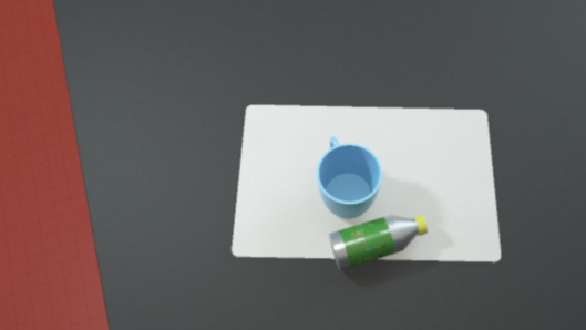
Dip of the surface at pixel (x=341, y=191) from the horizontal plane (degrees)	0°
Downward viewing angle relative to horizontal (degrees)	66°
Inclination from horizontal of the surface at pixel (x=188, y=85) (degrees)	0°
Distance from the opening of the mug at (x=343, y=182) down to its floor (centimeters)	9 cm
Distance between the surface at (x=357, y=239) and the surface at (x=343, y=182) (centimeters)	13 cm
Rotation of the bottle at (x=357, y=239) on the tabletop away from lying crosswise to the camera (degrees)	16°
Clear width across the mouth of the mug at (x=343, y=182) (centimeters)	9 cm
